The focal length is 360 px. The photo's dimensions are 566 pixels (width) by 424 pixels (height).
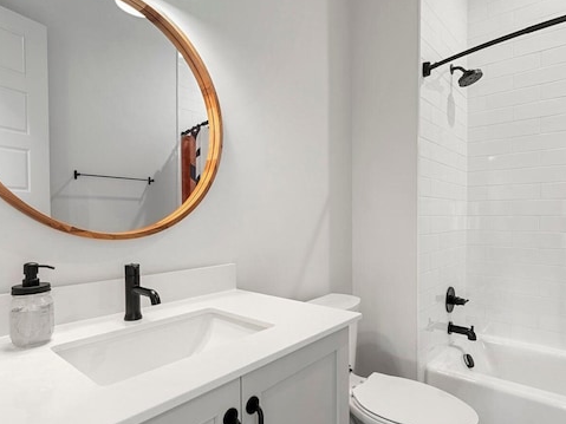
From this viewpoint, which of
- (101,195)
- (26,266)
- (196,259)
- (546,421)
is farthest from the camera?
(546,421)

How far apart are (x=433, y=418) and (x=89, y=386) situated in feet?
3.73

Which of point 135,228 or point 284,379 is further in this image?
point 135,228

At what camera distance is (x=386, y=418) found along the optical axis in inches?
49.1

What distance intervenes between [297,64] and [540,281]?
1.96m

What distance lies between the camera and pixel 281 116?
5.34 feet

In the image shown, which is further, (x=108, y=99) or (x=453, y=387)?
(x=453, y=387)

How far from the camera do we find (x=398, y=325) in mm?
1843

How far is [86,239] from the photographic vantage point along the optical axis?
103cm

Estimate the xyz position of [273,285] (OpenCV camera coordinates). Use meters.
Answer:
(-0.04, 0.32, 1.58)

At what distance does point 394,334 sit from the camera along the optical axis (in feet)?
6.11

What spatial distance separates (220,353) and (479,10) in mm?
2808

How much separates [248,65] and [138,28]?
17.7 inches

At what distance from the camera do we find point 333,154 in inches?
76.0

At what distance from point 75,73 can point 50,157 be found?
25cm

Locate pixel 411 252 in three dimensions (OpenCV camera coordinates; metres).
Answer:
(0.66, 0.21, 1.80)

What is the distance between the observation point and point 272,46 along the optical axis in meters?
1.59

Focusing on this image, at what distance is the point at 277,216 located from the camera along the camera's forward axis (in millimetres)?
1602

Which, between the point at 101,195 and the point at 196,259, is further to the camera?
the point at 196,259

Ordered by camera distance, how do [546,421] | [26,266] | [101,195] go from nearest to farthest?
[26,266], [101,195], [546,421]

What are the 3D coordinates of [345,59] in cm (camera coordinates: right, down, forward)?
(36, -86, 201)

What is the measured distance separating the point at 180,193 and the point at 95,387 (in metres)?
0.75

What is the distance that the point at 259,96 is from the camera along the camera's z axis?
1525mm
